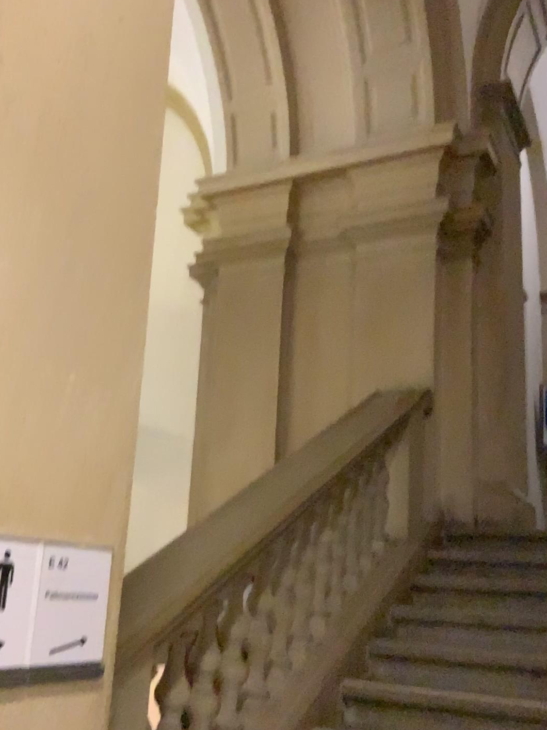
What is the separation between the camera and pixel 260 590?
3242 mm

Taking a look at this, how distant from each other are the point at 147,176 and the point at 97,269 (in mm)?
312

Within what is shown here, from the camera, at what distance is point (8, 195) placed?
1.44 meters

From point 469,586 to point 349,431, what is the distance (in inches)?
38.6

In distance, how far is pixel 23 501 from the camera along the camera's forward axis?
1419mm

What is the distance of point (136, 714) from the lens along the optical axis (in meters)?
2.27

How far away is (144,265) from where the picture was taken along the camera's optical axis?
1800 millimetres

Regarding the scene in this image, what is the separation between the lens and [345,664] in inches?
138

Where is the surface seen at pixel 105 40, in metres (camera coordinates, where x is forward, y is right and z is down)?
(1.75, -0.35, -0.68)

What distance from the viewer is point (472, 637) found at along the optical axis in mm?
3659

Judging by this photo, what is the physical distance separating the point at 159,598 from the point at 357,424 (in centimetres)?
196

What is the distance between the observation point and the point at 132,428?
5.65 feet

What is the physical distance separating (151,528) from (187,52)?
161cm

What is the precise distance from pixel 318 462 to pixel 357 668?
0.91 metres

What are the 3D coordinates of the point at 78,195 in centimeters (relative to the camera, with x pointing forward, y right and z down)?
(162, -38, -33)

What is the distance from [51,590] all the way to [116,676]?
0.92 m

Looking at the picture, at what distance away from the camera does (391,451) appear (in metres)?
4.71

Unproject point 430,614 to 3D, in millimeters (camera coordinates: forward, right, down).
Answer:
(3944, 747, 1183)
